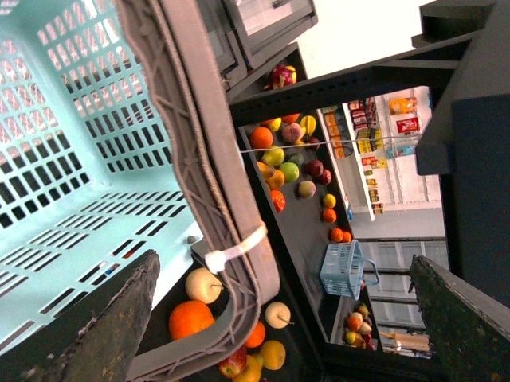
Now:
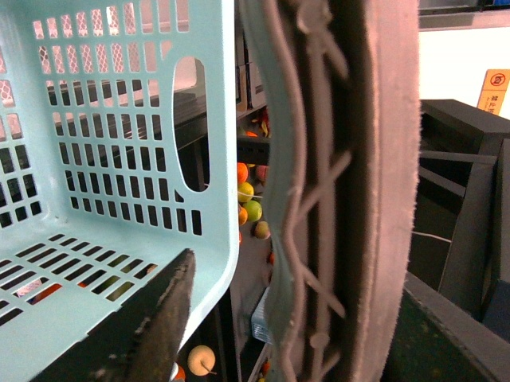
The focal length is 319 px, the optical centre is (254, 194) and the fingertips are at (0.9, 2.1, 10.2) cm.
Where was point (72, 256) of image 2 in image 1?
[118, 202]
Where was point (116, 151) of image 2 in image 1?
[126, 112]
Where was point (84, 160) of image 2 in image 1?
[106, 129]
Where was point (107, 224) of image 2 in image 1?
[137, 177]
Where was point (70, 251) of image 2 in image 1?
[116, 200]
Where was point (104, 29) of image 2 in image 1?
[85, 17]
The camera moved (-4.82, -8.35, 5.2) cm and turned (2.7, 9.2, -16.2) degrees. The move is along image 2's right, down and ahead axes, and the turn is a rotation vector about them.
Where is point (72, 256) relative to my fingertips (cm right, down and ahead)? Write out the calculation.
In image 1: (118, 202)
Lens distortion: small
Corrected for the turn = (118, 202) rotated by (-2.7, -9.2, 16.2) degrees = (55, 169)
Disparity in y = 169 - 256 = -87 px
Pixels from centre = 169 - 194 = -25 px
Depth = (focal length * move down - pixels from centre * move ahead) / disparity = (319 * (-8.35) - (-25) * 5.2) / (-87) = (-2663.65 - (-130)) / (-87) = -2533.65 / (-87) = 29.1 cm
Right of the camera: about -16.8 cm
Down from the camera: about 5.8 cm
From the fingertips = (right, down, depth) - fingertips = (-16.8, 5.8, 29.1) - (0.9, 2.1, 10.2) = (-17.7, 3.7, 18.9) cm
Between the fingers? no
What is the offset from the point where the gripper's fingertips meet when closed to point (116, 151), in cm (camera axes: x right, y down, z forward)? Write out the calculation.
In image 1: (126, 112)
Lens distortion: small
Corrected for the turn = (126, 112) rotated by (-2.7, -9.2, 16.2) degrees = (94, 80)
Disparity in y = 80 - 151 = -71 px
Pixels from centre = 80 - 194 = -114 px
Depth = (focal length * move down - pixels from centre * move ahead) / disparity = (319 * (-8.35) - (-114) * 5.2) / (-71) = (-2663.65 - (-592.8)) / (-71) = -2070.85 / (-71) = 29.2 cm
Right of the camera = (x - centre x) * depth / focal length = (116 - 254) * 29.2 / 319 = -12.6 cm
Down from the camera = (y - centre y) * depth / focal length = (151 - 194) * 29.2 / 319 = -3.9 cm
From the fingertips = (right, down, depth) - fingertips = (-12.6, -3.9, 29.2) - (0.9, 2.1, 10.2) = (-13.5, -6.0, 19.0) cm
Between the fingers? no
